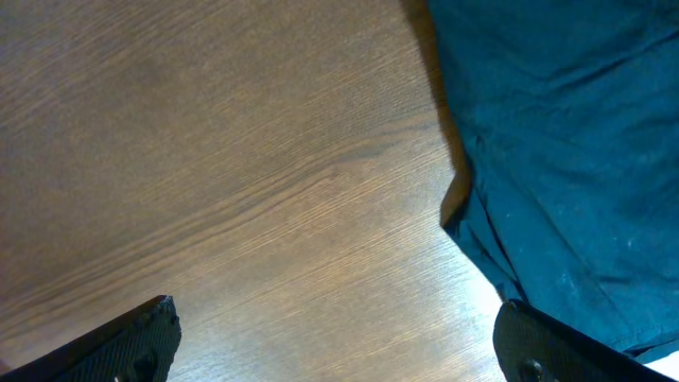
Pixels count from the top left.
> fingertips to the navy cloth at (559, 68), forward component along the tool axis only?
20.9 cm
> how do i move the hand so it points straight at the navy cloth, left/right and up/down
right by 17.1 cm, up by 4.7 cm
